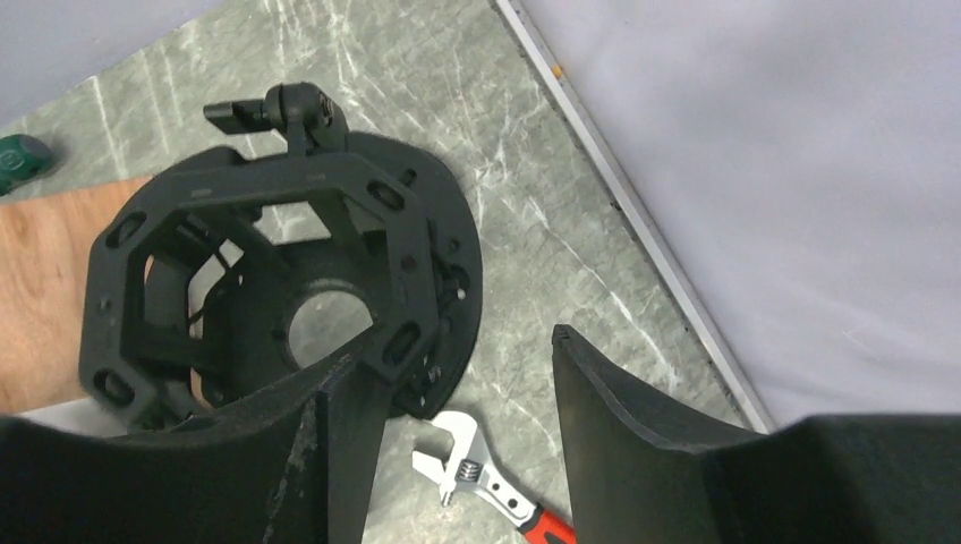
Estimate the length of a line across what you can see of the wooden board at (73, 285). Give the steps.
Real size ≈ 17.1 cm
Opposite edges: (73, 192), (73, 398)
Size in pixels = 398 − 192 = 206 px
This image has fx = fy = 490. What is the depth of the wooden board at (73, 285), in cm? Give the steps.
Distance from the camera = focal length × real size / size in pixels = 490 × 17.1 / 206 = 40.7 cm
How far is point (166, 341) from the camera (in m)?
0.13
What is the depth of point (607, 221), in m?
0.44
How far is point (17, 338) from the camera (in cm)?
40.3
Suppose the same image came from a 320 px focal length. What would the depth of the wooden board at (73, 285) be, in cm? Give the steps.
Distance from the camera = focal length × real size / size in pixels = 320 × 17.1 / 206 = 26.6 cm
